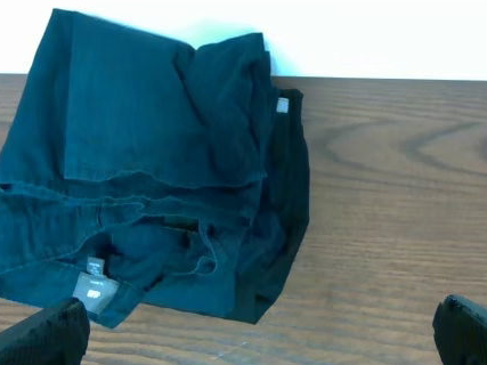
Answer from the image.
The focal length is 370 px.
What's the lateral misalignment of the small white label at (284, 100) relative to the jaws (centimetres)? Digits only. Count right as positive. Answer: 2.4
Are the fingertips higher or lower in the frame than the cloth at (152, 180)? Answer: lower
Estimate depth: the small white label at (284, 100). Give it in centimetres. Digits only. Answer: 41.4
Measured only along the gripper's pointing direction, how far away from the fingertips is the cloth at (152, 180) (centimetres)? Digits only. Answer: 21.7
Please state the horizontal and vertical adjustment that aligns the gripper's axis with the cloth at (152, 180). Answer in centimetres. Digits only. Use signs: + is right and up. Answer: [-9.5, -6.5]
